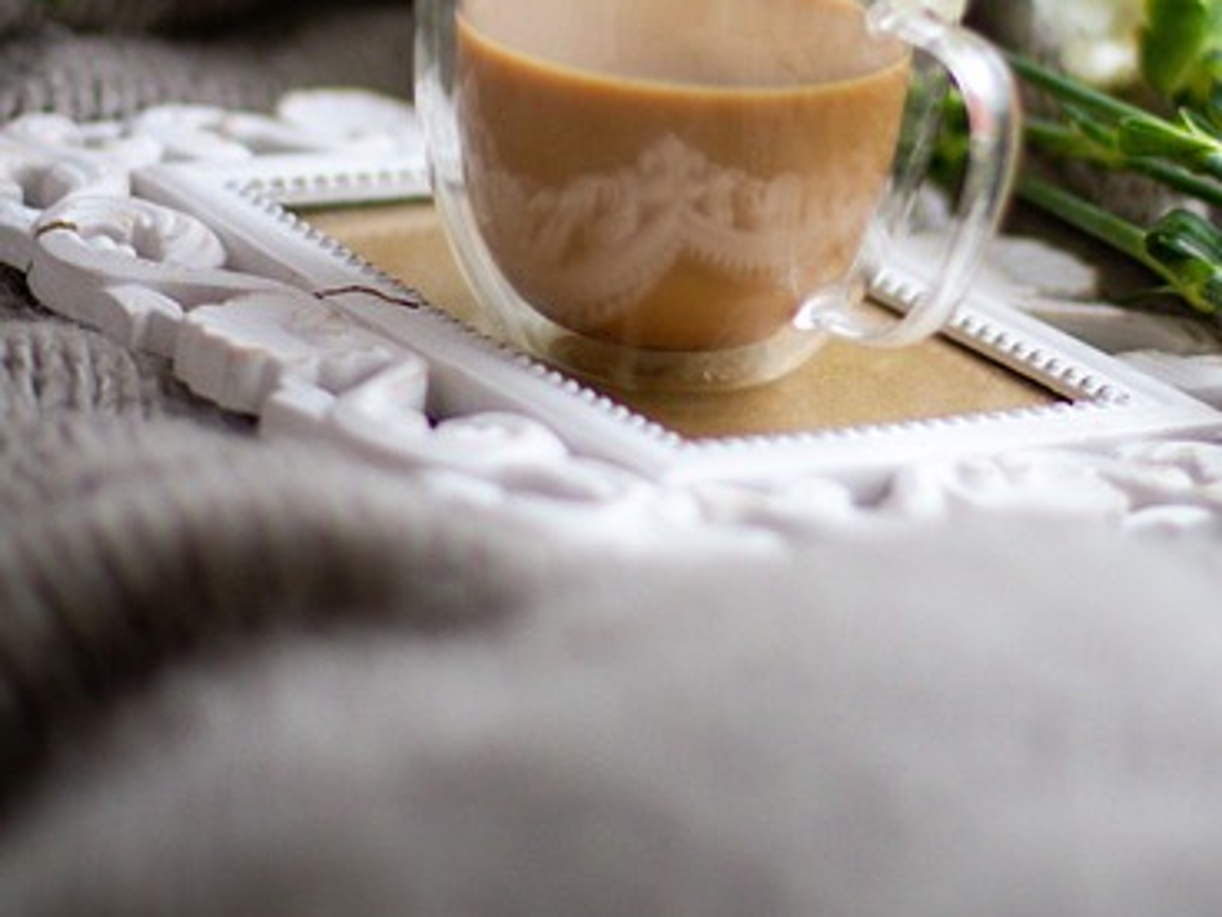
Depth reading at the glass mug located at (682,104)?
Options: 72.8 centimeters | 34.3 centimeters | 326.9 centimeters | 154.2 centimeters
72.8 centimeters
